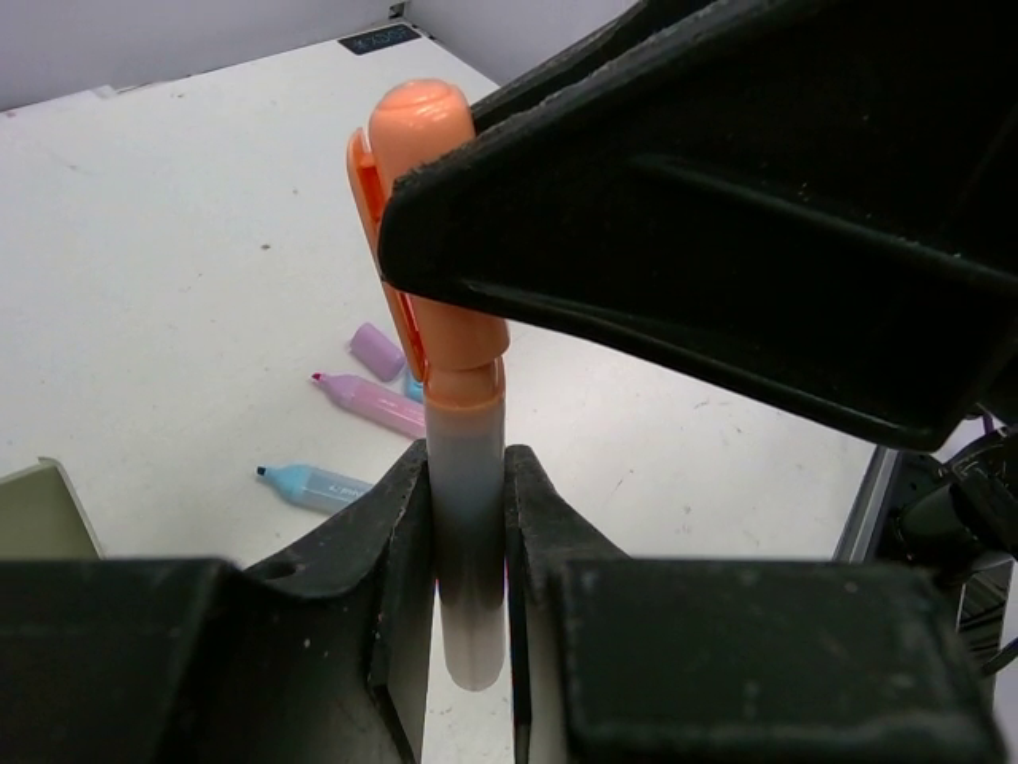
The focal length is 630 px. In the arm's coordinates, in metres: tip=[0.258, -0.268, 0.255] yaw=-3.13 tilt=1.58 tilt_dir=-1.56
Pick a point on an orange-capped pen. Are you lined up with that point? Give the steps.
Orange-capped pen: pixel (425, 134)
Going straight down, the gripper lands at: (474, 458)
Gap right in the image ≈ -0.027 m
Gap up in the image ≈ -0.002 m
Image right, in the arm's axes = (cos(yaw), sin(yaw)) = (cos(-3.13), sin(-3.13)) = (-1.000, -0.012)
Image up, in the arm's axes = (-sin(yaw), cos(yaw)) = (0.012, -1.000)
Move = gap right · image right + gap up · image up = -0.027 · (-1.000, -0.012) + (-0.002) · (0.012, -1.000) = (0.027, 0.002) m
Goal = tip + move = (0.258, -0.268) + (0.027, 0.002) = (0.285, -0.266) m
Length of the move = √(0.027² + 0.002²) = 0.027 m
Lined up (within 0.02 m)? 0.027 ≥ 0.02, so no
